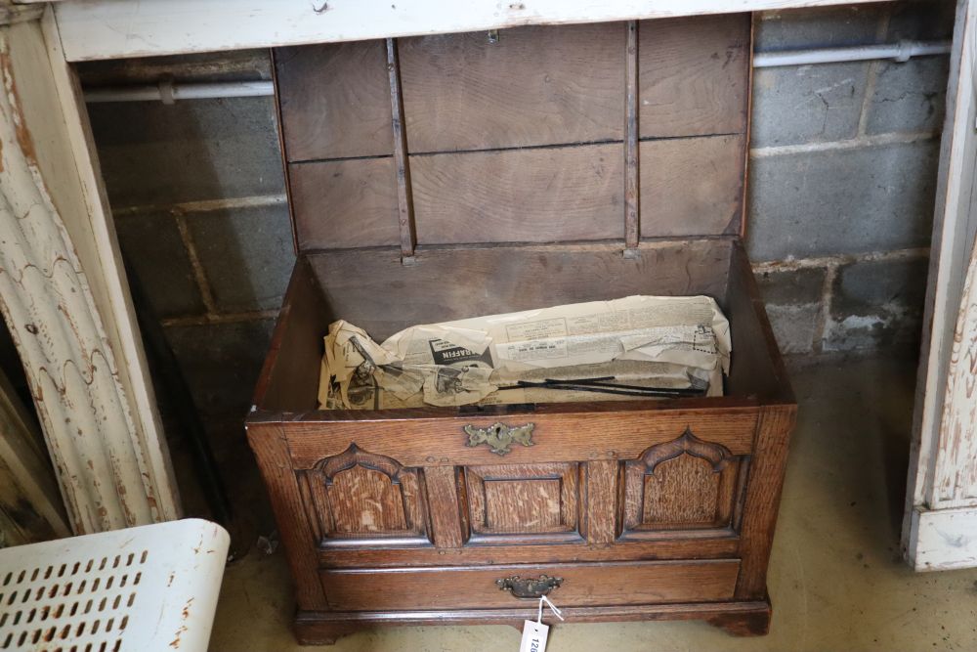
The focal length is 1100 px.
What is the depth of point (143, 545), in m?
1.361
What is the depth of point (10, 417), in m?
1.683
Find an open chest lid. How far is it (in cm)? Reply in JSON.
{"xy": [517, 135], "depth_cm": 175.7}
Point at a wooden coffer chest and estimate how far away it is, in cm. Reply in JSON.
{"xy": [506, 239], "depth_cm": 181.9}
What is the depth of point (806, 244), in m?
1.991
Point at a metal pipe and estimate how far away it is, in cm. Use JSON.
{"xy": [759, 59], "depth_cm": 178.9}
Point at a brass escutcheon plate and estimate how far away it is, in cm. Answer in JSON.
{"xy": [500, 436], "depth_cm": 146.4}
